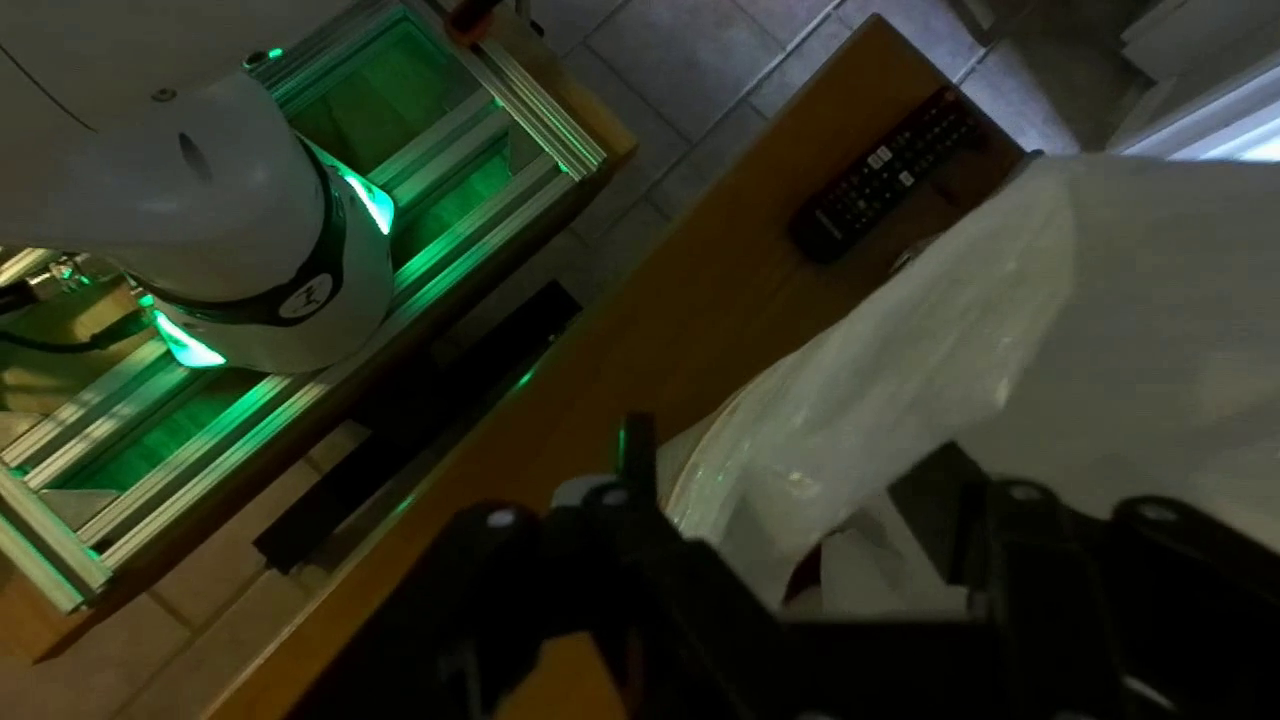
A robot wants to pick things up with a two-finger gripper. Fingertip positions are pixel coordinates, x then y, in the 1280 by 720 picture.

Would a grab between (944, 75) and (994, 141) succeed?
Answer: No

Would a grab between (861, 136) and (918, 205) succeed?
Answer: Yes

